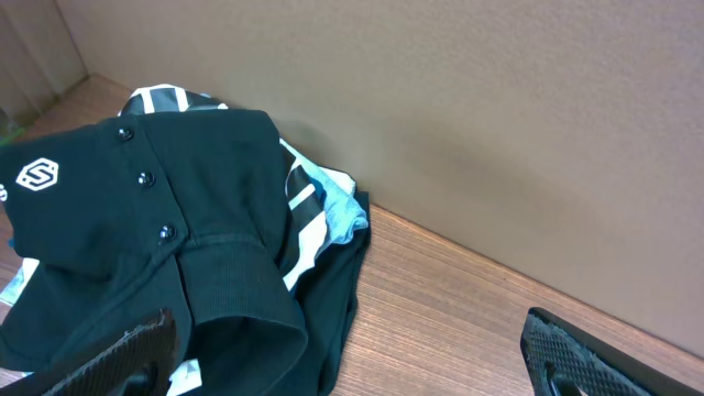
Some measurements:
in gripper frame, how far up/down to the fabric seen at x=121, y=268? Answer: down: 0.076 m
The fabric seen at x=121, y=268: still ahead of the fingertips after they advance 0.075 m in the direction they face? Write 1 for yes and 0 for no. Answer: 1
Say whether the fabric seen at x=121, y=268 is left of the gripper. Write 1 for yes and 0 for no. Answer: 1
